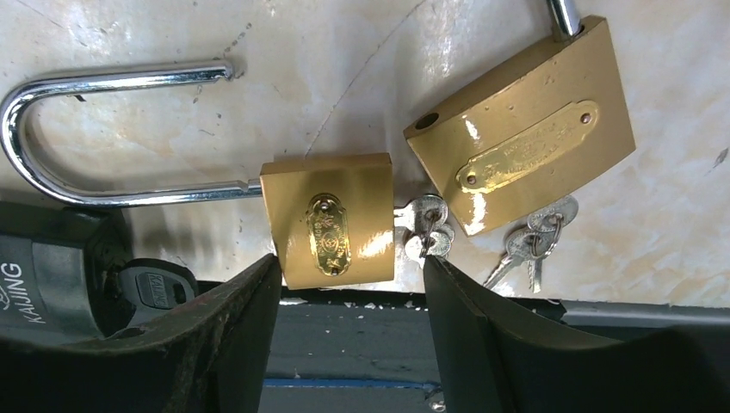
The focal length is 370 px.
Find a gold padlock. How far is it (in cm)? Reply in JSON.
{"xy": [328, 194], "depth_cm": 12.3}
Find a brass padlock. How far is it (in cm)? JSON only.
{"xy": [528, 132], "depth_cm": 11.8}
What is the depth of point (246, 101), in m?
0.12
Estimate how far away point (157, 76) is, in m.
0.12
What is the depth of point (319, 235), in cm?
13.0
